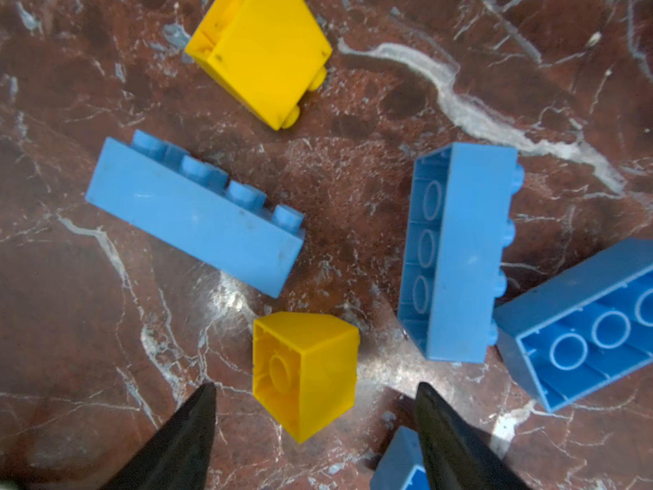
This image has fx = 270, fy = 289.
The small yellow brick at pixel (305, 373) — depth (millimetres)? Estimated at 91 mm.
The spot at pixel (388, 401) — depth (millimetres)? Estimated at 126 mm.
The spot at pixel (487, 75) — depth (millimetres)? Estimated at 108 mm.
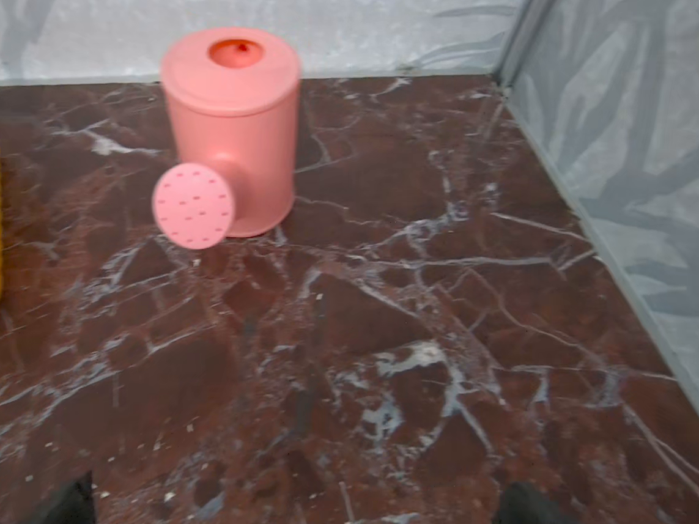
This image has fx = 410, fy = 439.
The pink watering can at pixel (232, 128) — depth (millimetres)? Estimated at 255 mm.
The spot at pixel (671, 317) — depth (millimetres)? Estimated at 403 mm.
The spot at pixel (137, 415) — depth (millimetres)? Estimated at 248 mm.
